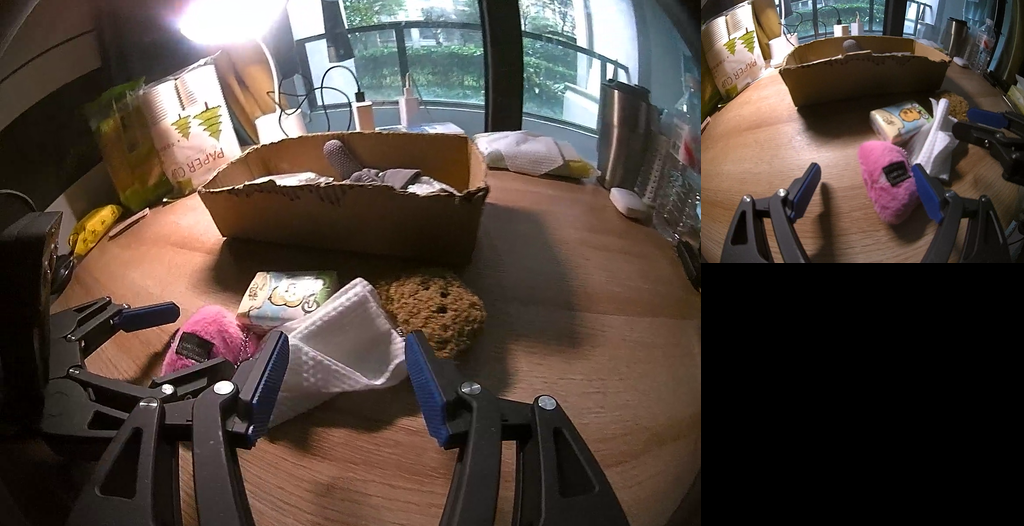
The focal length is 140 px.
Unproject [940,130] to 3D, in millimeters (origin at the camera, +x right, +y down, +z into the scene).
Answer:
(83, 0, 128)

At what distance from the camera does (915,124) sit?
0.14 metres

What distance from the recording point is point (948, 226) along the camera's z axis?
0.04 m

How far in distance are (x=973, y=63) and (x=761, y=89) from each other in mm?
649

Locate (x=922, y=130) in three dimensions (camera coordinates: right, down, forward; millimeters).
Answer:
(64, -1, 137)

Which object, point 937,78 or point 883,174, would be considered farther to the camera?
point 937,78

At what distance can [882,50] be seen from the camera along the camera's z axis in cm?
25.2

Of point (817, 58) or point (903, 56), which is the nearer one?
point (903, 56)

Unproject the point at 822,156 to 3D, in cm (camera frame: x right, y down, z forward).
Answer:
(-4.2, 2.6, 13.9)

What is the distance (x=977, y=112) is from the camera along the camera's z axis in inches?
4.78

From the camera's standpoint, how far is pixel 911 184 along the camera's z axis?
9.5 cm

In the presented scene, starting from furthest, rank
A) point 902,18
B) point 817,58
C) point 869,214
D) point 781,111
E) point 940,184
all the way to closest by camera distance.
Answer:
point 902,18 > point 817,58 > point 781,111 > point 869,214 > point 940,184

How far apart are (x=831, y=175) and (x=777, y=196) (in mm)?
65

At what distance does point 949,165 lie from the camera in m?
0.12

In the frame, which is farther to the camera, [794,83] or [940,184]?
[794,83]

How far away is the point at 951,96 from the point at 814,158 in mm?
202

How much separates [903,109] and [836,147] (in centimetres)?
8.7

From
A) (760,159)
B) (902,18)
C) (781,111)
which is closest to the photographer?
(760,159)

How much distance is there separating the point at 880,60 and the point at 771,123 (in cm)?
17.2

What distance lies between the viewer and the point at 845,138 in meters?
0.15

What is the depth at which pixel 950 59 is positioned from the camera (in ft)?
0.55

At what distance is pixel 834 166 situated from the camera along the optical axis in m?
0.13

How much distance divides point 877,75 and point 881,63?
0.02 m
